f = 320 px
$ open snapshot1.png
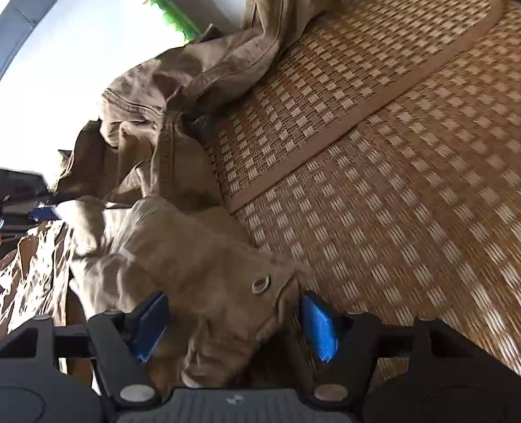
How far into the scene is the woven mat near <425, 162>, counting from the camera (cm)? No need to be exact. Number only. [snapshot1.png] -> 18
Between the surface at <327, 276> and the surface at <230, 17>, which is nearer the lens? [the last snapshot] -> surface at <327, 276>
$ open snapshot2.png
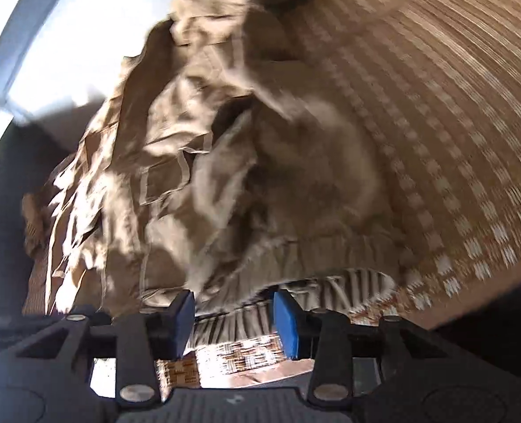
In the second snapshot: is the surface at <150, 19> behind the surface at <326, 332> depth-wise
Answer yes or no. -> Yes.
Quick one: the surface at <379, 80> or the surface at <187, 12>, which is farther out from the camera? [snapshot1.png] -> surface at <187, 12>
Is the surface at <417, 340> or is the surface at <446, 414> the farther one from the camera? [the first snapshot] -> surface at <417, 340>
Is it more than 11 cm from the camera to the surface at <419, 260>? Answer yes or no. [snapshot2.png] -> Yes.
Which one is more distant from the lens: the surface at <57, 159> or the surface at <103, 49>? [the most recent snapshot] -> surface at <57, 159>
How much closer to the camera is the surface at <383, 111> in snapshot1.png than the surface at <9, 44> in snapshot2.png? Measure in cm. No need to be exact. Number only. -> 39
